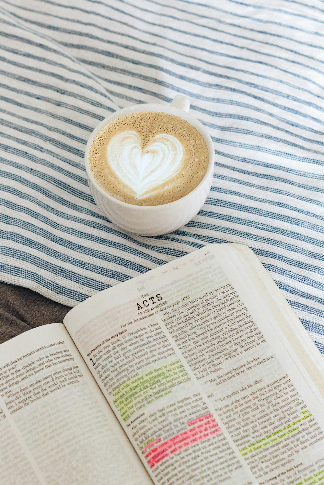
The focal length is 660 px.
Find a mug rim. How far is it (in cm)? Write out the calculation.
Location: (157, 109)
Edges: (84, 162), (211, 137)
Apparent size = √((211 − 84)² + (162 − 137)²) = 129 px
Actual size ≈ 9.6 cm
Distance = focal length × actual size ÷ apparent size = 660 × 9.6 ÷ 129 = 49.1 cm
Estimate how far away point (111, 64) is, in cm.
59.7
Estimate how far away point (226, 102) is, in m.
0.574
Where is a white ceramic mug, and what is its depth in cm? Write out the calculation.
Location: (153, 213)
Edges: (139, 234), (179, 95)
Apparent size = √((179 − 139)² + (234 − 95)²) = 145 px
Actual size ≈ 10.6 cm
Distance = focal length × actual size ÷ apparent size = 660 × 10.6 ÷ 145 = 48.2 cm
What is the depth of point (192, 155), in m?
0.482
